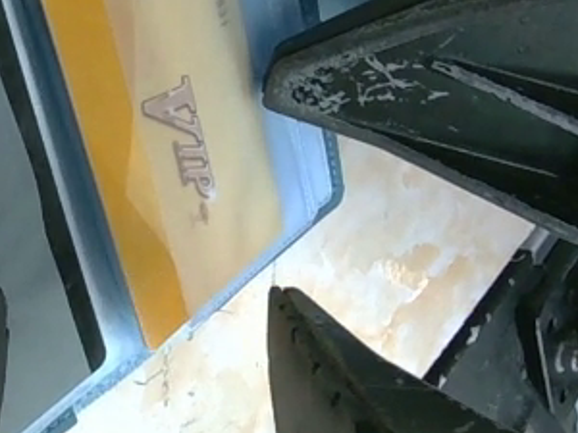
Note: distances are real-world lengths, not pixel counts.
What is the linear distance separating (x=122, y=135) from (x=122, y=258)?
0.026 m

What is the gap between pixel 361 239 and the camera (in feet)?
0.840

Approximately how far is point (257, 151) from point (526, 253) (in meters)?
0.185

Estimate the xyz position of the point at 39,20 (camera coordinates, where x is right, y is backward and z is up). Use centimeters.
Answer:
(-4.4, -14.3, 3.5)

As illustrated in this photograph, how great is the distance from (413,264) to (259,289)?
7.8 cm

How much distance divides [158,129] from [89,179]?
1.9 centimetres

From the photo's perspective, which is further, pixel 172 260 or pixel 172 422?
pixel 172 422

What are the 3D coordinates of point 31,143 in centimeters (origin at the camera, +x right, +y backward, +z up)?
(-4.7, -14.6, 1.3)

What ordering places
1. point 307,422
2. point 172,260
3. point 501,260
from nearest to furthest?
point 307,422 → point 172,260 → point 501,260

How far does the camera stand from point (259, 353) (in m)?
0.225

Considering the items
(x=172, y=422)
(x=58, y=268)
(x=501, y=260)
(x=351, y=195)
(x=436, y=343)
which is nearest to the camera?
(x=58, y=268)

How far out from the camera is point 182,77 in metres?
0.171

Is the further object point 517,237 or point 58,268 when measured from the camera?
point 517,237

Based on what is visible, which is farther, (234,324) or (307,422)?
(234,324)

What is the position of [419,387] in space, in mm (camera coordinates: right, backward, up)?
(15, -108, -21)

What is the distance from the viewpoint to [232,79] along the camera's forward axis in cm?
18.3

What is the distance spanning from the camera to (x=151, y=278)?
174 mm

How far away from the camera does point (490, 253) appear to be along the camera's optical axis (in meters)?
0.325

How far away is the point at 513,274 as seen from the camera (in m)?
0.341

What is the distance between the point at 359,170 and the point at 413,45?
2.95 inches

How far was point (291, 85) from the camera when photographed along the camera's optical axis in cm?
18.5

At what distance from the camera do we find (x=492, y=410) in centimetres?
34.4
